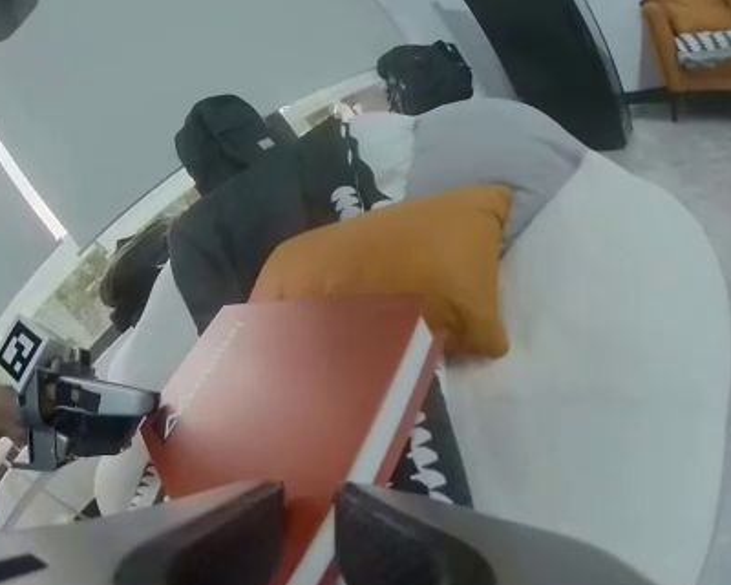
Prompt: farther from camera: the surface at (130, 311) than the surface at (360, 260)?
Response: Yes.

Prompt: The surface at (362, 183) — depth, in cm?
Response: 43.8 cm.

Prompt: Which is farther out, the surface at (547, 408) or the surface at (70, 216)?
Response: The surface at (70, 216).

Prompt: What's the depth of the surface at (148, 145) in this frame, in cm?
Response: 69.6 cm.

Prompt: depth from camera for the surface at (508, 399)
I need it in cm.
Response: 16.7 cm.

